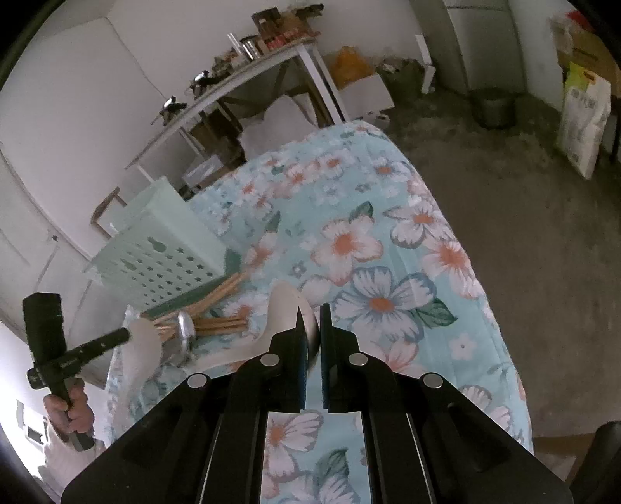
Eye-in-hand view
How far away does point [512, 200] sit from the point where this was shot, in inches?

26.9

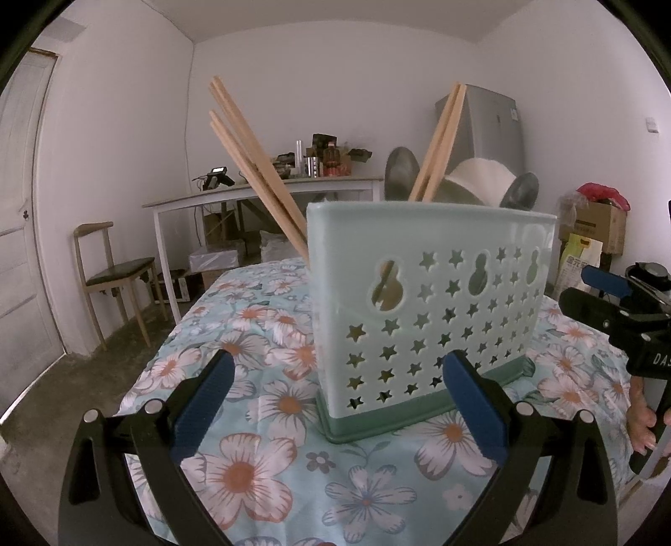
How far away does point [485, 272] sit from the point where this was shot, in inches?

5.1

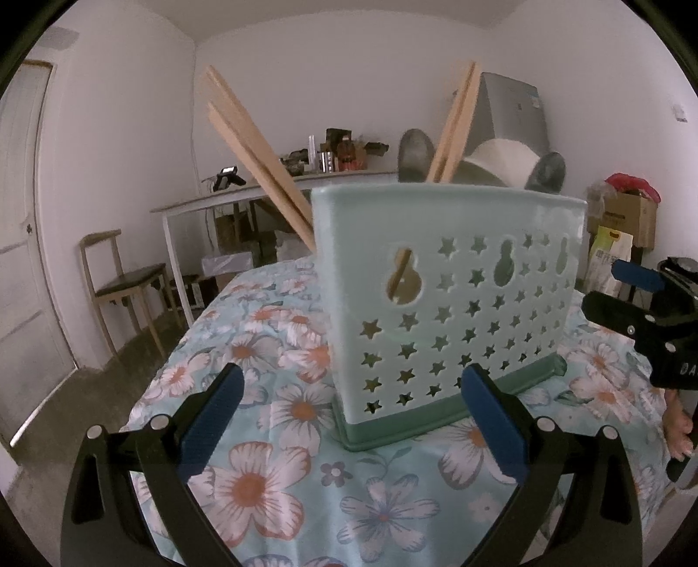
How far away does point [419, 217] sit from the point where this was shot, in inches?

4.0

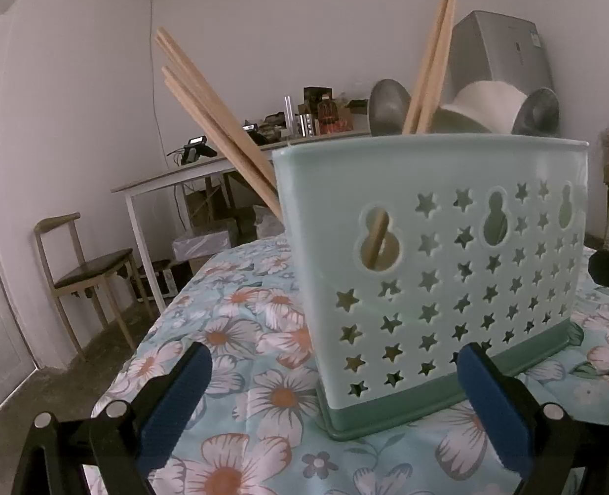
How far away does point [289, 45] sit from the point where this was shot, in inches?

82.2

